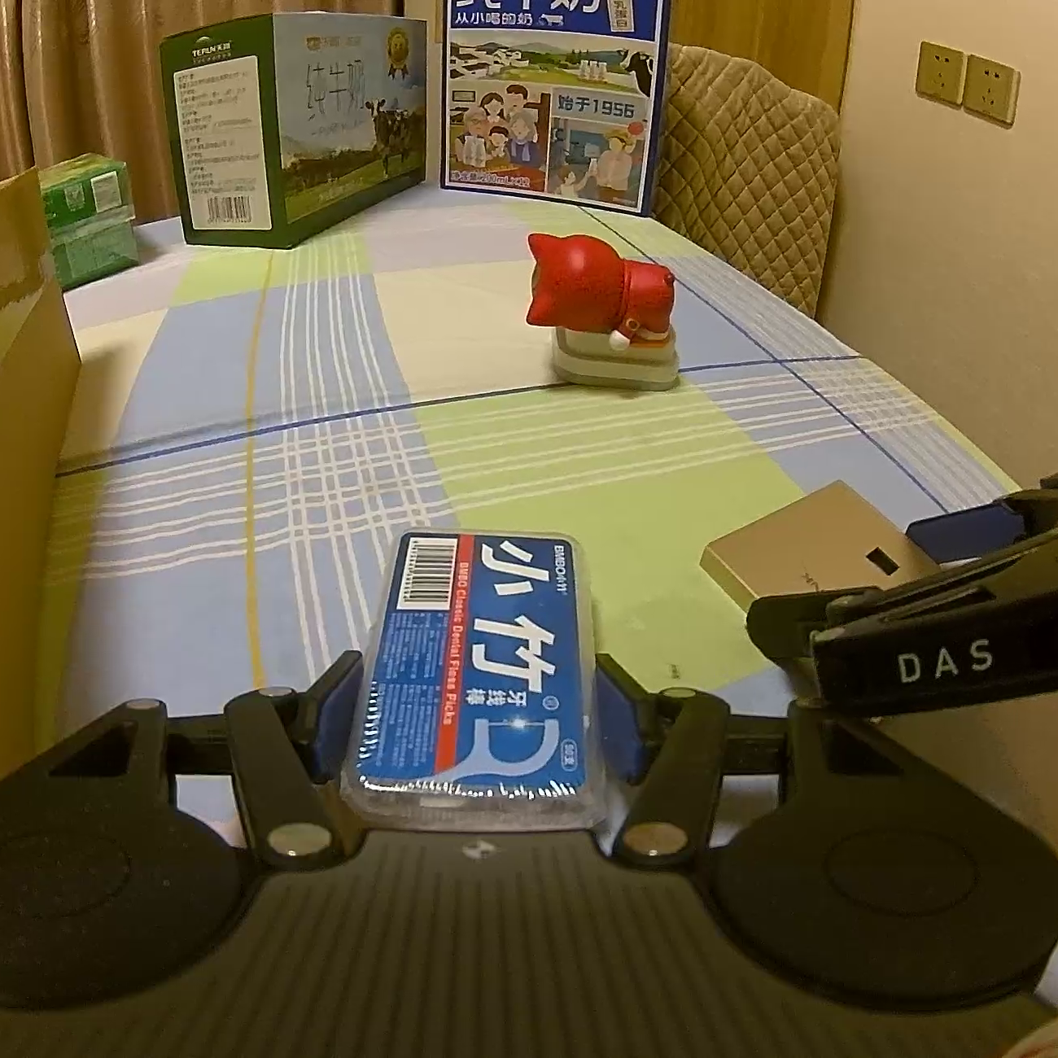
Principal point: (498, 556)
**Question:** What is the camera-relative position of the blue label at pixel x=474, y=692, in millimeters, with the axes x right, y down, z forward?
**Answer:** (-1, 38, 128)

